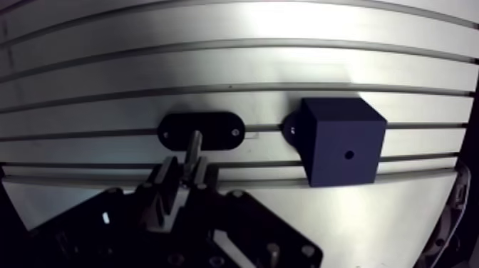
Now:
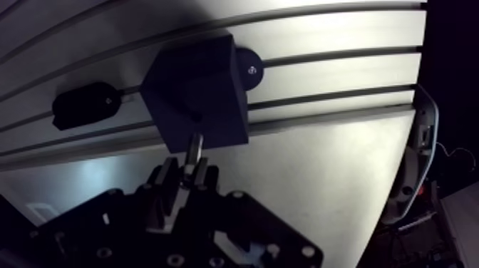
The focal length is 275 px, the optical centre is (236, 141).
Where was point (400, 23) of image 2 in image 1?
[457, 105]
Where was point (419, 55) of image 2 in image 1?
[464, 130]
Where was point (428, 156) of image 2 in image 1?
[460, 210]
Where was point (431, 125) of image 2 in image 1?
[464, 185]
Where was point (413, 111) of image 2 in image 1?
[455, 173]
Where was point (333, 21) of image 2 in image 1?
[421, 99]
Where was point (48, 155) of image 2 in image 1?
[114, 179]
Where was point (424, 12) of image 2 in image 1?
[472, 99]
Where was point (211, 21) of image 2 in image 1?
[347, 84]
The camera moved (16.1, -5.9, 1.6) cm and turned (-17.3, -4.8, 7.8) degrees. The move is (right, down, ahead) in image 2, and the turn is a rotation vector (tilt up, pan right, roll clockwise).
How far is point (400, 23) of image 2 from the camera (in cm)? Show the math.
In image 1: (457, 105)
Lens distortion: too large to triangulate
Depth ≈ 21.8 cm
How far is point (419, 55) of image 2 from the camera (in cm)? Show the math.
In image 1: (464, 130)
Lens distortion: too large to triangulate
Depth ≈ 23.9 cm
